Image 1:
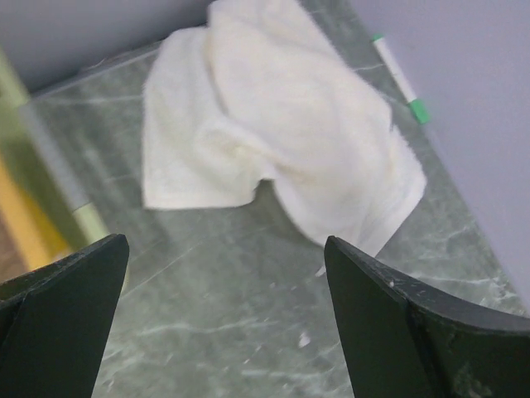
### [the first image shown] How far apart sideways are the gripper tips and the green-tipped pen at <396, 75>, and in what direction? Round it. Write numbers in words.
Twenty centimetres right

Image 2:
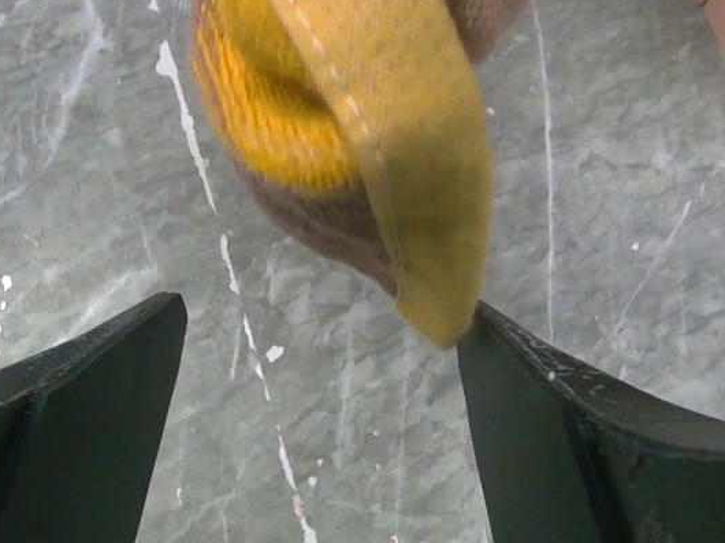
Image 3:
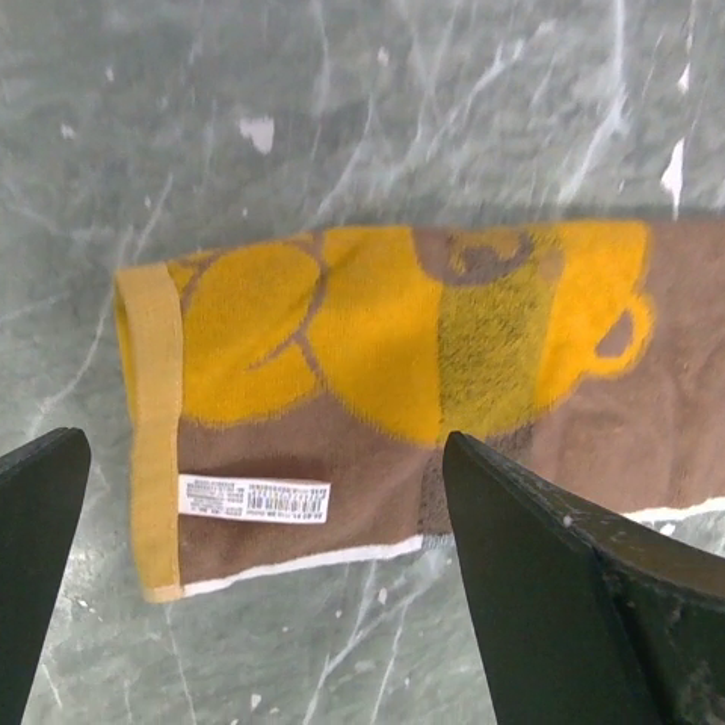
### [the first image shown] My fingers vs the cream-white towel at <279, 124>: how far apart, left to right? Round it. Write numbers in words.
Four centimetres right

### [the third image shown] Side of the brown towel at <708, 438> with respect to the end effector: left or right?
Right

